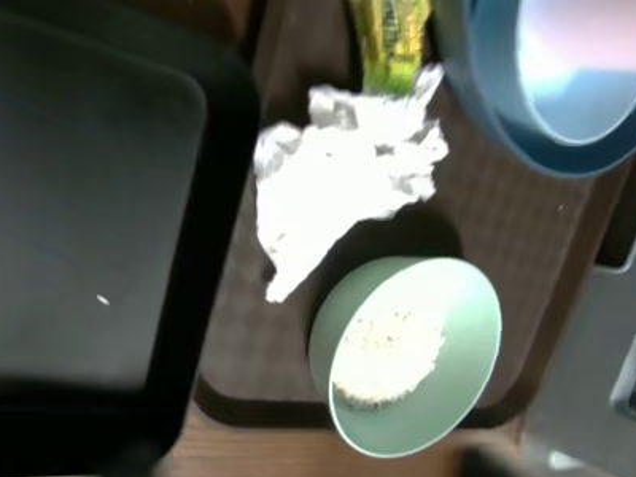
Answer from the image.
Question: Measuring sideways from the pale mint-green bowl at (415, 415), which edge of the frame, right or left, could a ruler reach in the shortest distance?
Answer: right

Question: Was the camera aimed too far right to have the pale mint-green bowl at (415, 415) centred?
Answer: no

